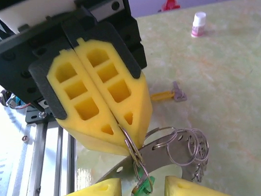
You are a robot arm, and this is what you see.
The yellow key tag seen at column 166, row 96, relative to the gripper: left side or right side?

right

Give me the range from the camera to the yellow key tag seen at column 166, row 96. (Unit: cm)

35

